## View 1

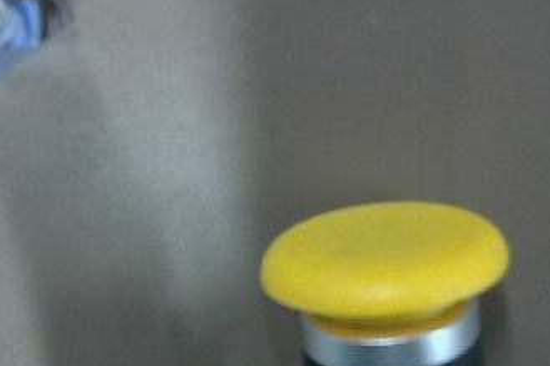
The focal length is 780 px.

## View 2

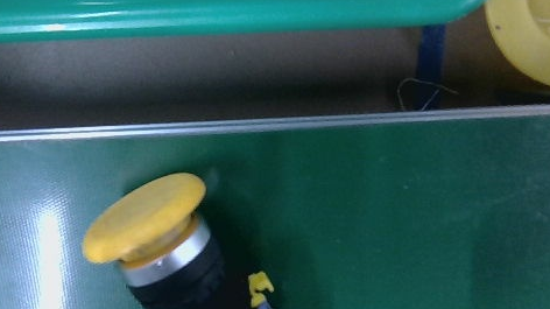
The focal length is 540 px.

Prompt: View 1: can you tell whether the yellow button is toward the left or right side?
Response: Right

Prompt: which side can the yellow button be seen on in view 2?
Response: Left

